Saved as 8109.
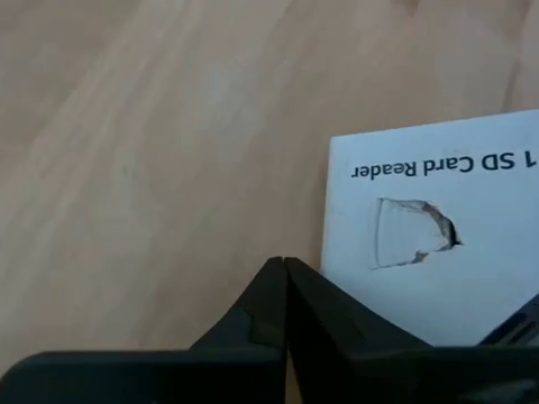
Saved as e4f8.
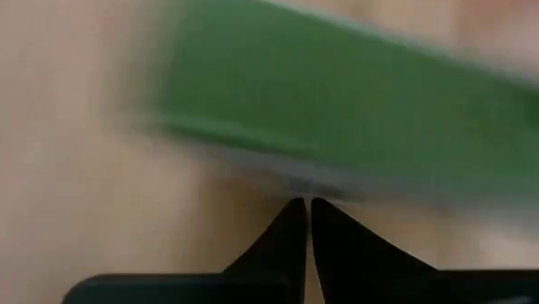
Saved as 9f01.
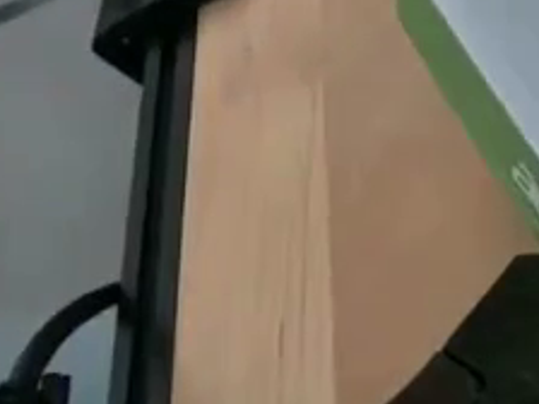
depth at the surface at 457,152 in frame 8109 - 104 mm.
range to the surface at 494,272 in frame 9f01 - 141 mm.
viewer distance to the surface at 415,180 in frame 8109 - 106 mm.
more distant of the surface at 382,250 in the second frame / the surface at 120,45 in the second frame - The surface at 120,45 in the second frame.
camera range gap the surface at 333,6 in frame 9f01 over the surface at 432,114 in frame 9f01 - 30 mm.
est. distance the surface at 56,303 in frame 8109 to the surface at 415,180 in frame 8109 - 103 mm.
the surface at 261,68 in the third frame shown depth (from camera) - 197 mm.
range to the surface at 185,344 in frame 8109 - 96 mm.
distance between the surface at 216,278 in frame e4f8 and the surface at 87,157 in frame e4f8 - 85 mm.
